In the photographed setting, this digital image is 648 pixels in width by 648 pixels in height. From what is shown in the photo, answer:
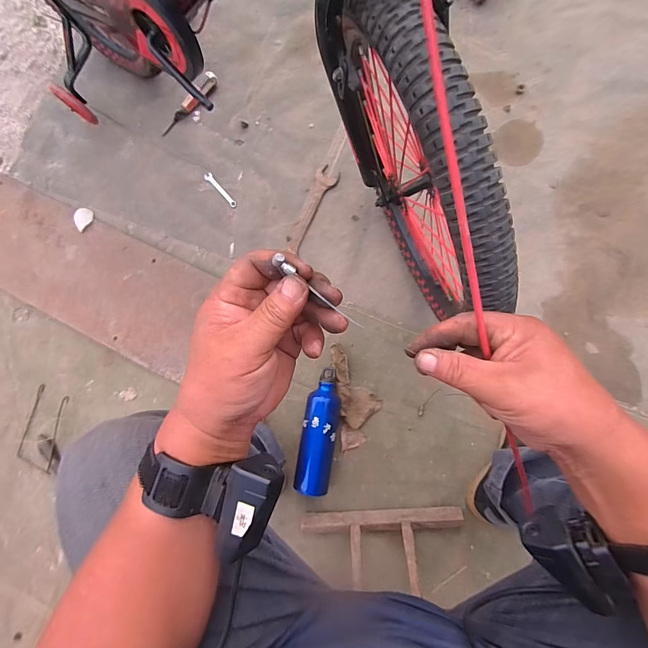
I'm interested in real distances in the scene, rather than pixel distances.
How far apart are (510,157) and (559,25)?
34.0 cm

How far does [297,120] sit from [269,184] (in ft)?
0.58

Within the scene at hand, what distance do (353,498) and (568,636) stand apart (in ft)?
1.55

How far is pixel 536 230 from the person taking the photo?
0.73m

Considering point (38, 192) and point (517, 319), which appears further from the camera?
point (38, 192)

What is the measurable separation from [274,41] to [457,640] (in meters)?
1.18

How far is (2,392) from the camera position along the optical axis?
2.881 ft

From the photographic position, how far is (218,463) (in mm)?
254

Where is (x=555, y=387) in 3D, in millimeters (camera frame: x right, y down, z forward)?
(141, 39, 215)

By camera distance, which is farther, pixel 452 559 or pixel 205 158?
pixel 205 158

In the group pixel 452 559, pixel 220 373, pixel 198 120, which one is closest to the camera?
pixel 220 373

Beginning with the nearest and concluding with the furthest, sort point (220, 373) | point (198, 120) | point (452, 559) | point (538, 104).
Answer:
point (220, 373), point (452, 559), point (538, 104), point (198, 120)

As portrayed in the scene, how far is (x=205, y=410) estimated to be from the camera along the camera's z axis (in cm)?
23.5

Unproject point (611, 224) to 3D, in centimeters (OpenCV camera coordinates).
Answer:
(59.1, -20.5, 72.1)

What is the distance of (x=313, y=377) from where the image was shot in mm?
770

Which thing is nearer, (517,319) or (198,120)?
(517,319)

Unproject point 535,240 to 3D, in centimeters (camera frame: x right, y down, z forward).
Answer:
(43.4, -17.1, 72.3)

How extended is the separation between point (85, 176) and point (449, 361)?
3.290 feet

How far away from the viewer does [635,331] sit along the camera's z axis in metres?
0.70

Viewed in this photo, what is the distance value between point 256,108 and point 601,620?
1033 mm

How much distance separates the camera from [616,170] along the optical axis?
737 mm

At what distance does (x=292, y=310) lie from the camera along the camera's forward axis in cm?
22.7

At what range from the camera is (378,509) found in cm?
72.3
